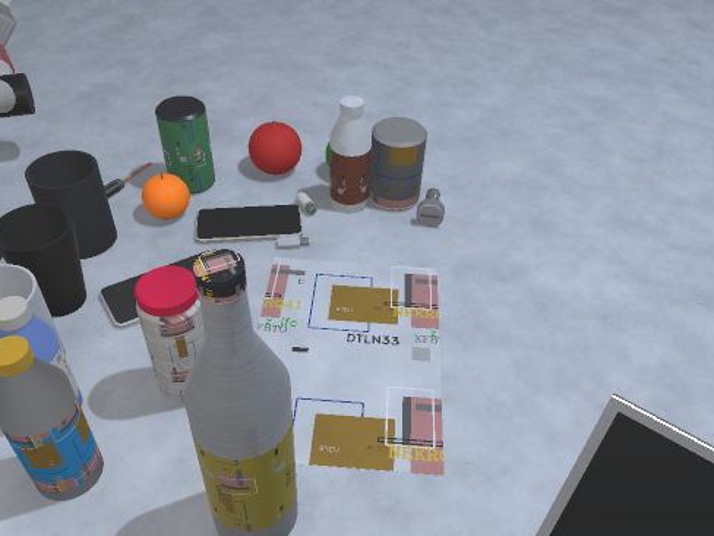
Which is nearer in depth, the can seen at x=397, y=163 or the bottle seen at x=240, y=413?
The bottle
Which sits in front relative to the camera, the point at x=692, y=513 or the jar seen at x=170, y=325?
The point at x=692, y=513
Tell me the distance from the viewpoint to the point at x=419, y=306. No need to be exact. Say it as you would aloud.
Seventy-nine centimetres
Next: depth of the point at x=286, y=117 minus depth of the point at x=360, y=336. No need to be exact. Say it as you would aloud.
Thirty-six centimetres
Tell me the distance between the camera and the point at x=177, y=290. No need to be exact. Say it as you would aloud.
Fifty-nine centimetres
Check which of the point at x=615, y=440 and the point at x=240, y=202 is farther from the camera.
The point at x=240, y=202
